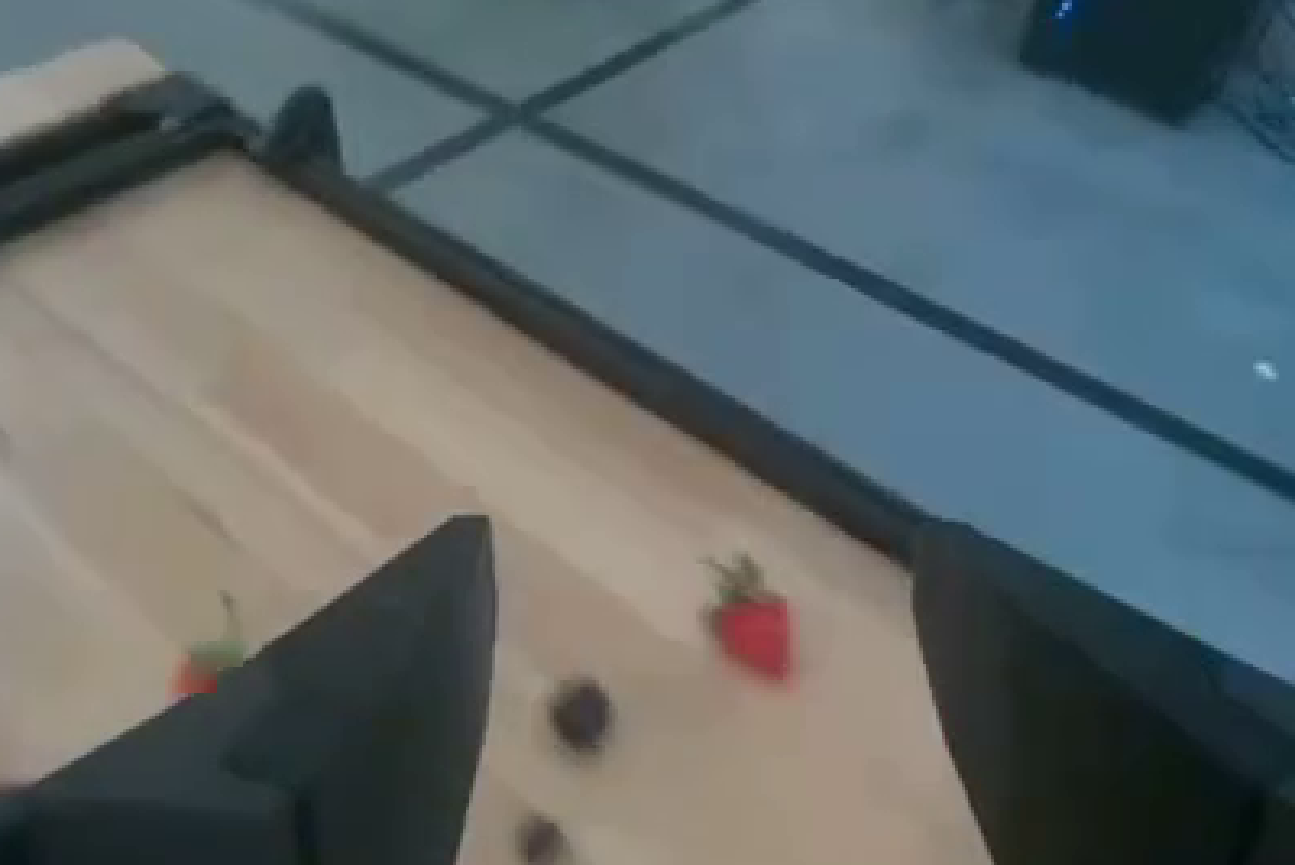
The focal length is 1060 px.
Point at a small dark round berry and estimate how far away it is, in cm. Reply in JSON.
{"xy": [584, 707], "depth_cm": 41.0}
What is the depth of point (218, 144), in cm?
70.2
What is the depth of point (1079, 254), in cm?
213.0
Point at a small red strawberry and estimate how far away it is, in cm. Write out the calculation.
Location: (749, 617)
Opposite edges: (741, 555), (754, 671)
Apparent size = √((754 − 741)² + (671 − 555)²) = 117 px
True size ≈ 4.8 cm
Depth = focal length × true size / apparent size = 1060 × 4.8 / 117 = 43.5 cm
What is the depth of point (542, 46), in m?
2.66
